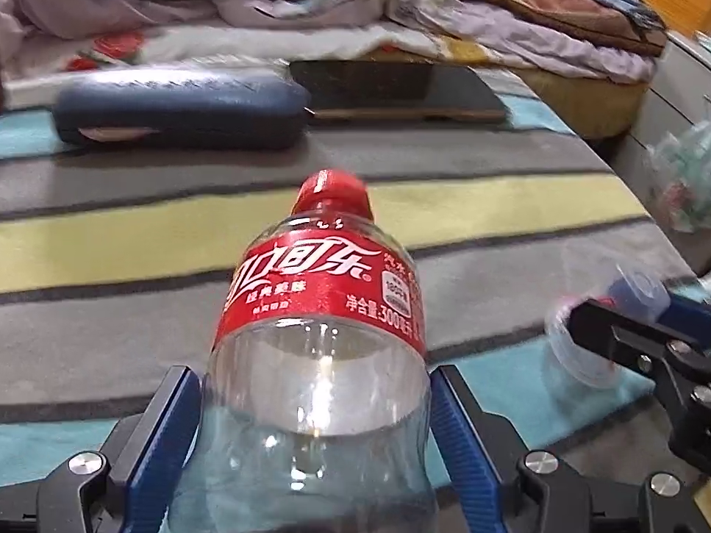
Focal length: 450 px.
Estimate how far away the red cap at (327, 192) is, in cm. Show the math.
True size: about 2.3 cm
Edge pixels: (300, 190), (368, 196)
Size in the image = sqrt((368 - 300)^2 + (196 - 190)^2) = 68 px
Depth = focal length * true size / size in the image = 450 * 2.3 / 68 = 15.2 cm
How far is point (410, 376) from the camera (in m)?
0.101
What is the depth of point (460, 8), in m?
0.762
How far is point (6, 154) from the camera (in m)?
0.213
